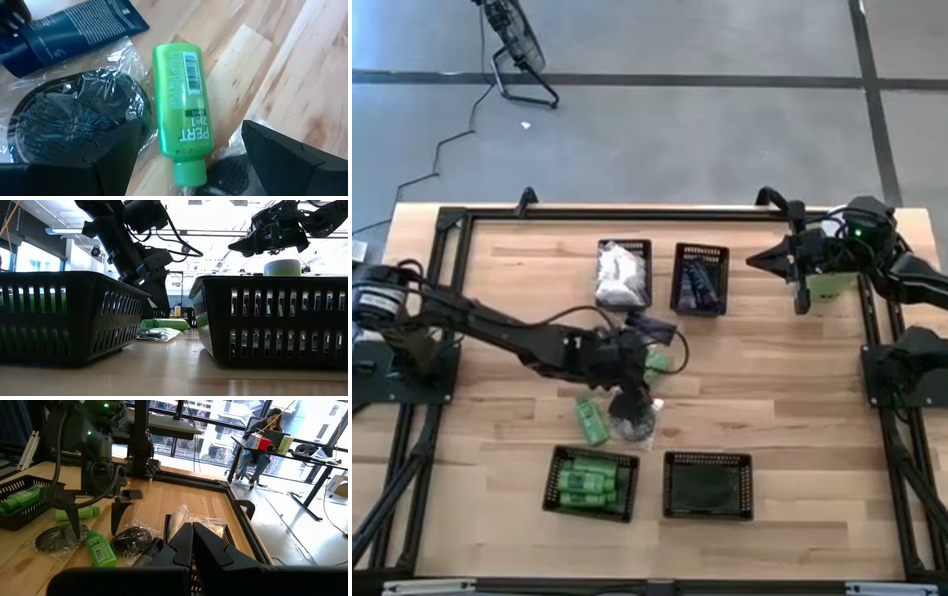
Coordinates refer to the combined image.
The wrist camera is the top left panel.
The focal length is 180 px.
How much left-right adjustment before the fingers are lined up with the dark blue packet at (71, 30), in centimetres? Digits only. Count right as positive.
-8.2
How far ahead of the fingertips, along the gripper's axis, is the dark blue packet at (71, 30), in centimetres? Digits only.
3.3
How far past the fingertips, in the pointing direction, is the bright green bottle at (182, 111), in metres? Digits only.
0.009
